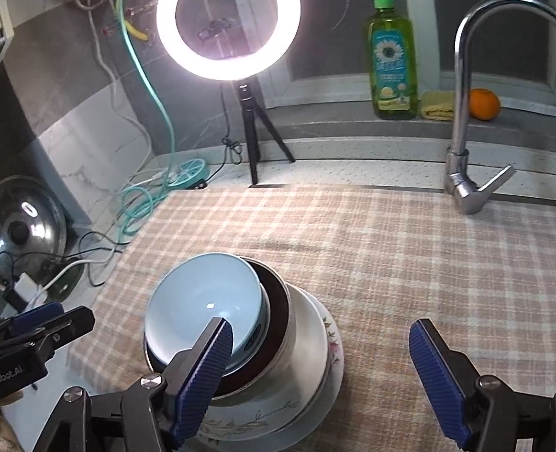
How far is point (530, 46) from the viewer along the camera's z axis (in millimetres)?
388

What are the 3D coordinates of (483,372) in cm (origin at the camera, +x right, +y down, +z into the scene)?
(20.4, 14.7, 21.7)

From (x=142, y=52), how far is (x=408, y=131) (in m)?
0.664

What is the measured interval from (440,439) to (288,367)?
16.6cm

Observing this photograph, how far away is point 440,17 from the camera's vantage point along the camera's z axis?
43.5 cm

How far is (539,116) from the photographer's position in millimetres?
424

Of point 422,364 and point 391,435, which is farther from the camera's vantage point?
point 391,435

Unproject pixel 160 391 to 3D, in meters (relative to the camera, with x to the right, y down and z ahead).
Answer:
(-0.037, 0.048, 0.073)

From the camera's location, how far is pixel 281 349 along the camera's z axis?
0.680 feet

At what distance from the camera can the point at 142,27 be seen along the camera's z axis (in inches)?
21.33

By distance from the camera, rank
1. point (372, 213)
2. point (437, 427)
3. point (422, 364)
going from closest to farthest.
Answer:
point (422, 364), point (437, 427), point (372, 213)

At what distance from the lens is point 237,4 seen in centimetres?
55.1

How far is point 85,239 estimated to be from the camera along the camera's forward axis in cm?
70.5

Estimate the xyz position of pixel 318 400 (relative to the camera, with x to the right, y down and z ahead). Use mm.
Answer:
(32, 156, 230)

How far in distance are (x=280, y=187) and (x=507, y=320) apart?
46.4cm

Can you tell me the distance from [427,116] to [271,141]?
1.134 feet

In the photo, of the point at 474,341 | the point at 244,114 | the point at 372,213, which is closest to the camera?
the point at 474,341

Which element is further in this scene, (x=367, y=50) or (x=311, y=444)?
(x=367, y=50)

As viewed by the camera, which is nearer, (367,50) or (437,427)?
(437,427)

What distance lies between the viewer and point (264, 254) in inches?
16.76

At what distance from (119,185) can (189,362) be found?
798 millimetres

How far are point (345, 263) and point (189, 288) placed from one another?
201 millimetres

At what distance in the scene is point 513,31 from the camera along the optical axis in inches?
15.25
